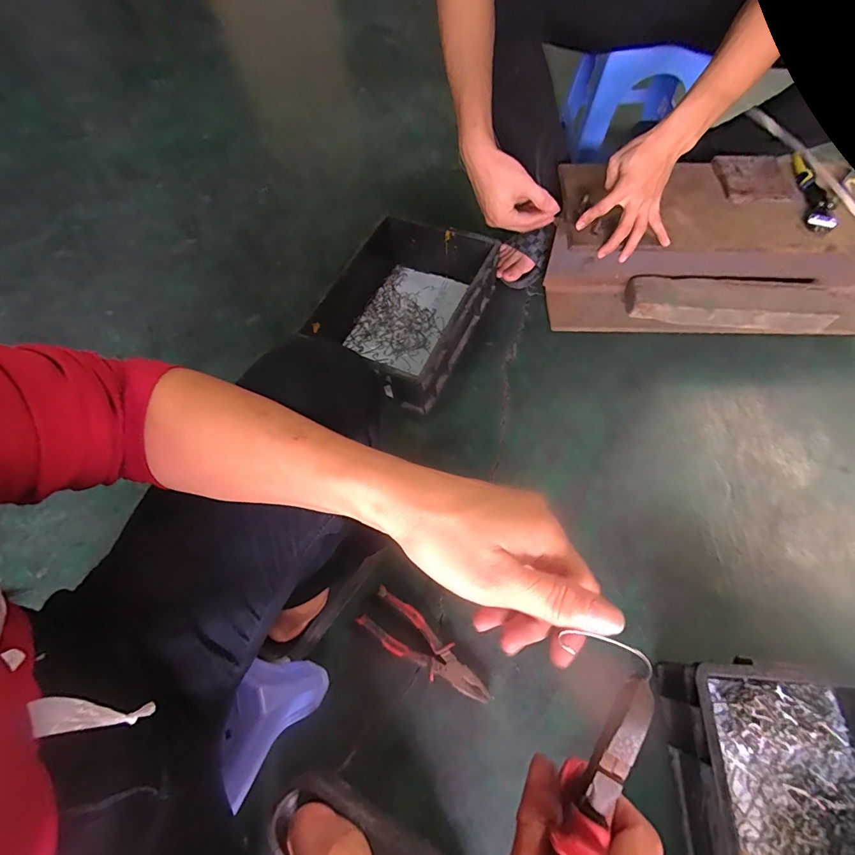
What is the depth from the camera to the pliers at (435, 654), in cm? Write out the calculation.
Opposite edges: (366, 613), (475, 700)
Physical size across the view: about 19.4 cm
Size in pixels = sqrt((475 - 366)^2 + (700 - 613)^2) = 139 px
Focal length: about 420 px
Depth = focal length * physical size / size in pixels = 420 * 19.4 / 139 = 58.6 cm
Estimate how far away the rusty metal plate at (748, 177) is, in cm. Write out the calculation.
Opposite edges: (716, 178), (793, 178)
Physical size across the view: about 12.7 cm
Size in pixels = 793 - 716 = 77 px
Depth = focal length * physical size / size in pixels = 420 * 12.7 / 77 = 69.3 cm
